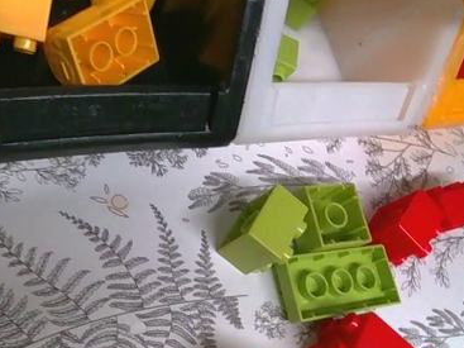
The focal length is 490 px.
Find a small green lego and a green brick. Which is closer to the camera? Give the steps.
Small green lego: at (269, 223), depth ≈ 21.8 cm
Green brick: at (334, 282), depth ≈ 24.9 cm
Comparison: 21.8 < 24.9
Closer: small green lego
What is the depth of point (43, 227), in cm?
21.4
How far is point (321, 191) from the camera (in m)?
0.249
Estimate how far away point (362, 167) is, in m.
0.293
